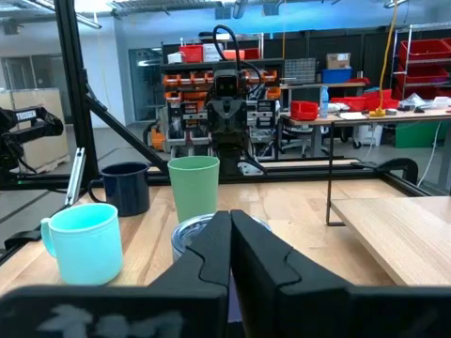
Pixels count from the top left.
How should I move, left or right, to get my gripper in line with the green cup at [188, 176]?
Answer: Left
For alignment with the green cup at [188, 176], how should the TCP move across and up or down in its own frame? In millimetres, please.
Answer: 27mm left, then 118mm down
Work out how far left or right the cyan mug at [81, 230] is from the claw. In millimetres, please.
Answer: 148mm left
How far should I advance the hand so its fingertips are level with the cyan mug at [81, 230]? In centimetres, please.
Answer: Around 21.1cm
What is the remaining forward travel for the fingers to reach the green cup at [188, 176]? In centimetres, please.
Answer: Around 33.7cm
